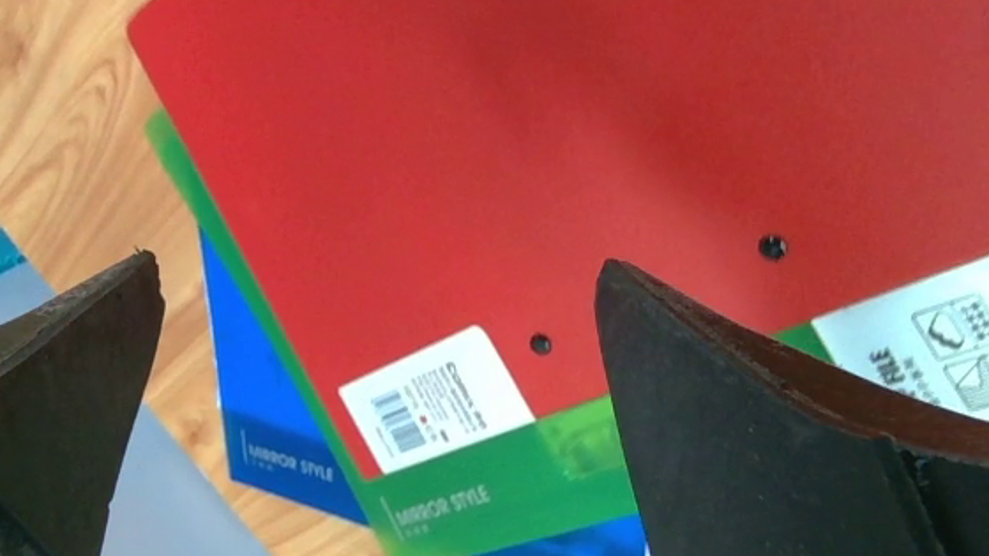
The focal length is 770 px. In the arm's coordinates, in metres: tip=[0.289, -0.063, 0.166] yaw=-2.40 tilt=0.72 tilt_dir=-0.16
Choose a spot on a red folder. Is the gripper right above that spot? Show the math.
Red folder: at (654, 7)
Where the gripper would land: (565, 118)
Offset right in the image ≈ 0.024 m
Offset up in the image ≈ 0.038 m
Image right, in the arm's axes = (cos(yaw), sin(yaw)) = (cos(-2.40), sin(-2.40)) = (-0.737, -0.675)
Image up, in the arm's axes = (-sin(yaw), cos(yaw)) = (0.675, -0.737)
Move = offset right · image right + offset up · image up = 0.024 · (-0.737, -0.675) + 0.038 · (0.675, -0.737) = (0.008, -0.044) m
New position = tip + move = (0.289, -0.063) + (0.008, -0.044) = (0.297, -0.107) m
Length of the move = √(0.008² + (-0.044)²) = 0.045 m
Lined up (within 0.02 m)? 0.045 ≥ 0.02, so no
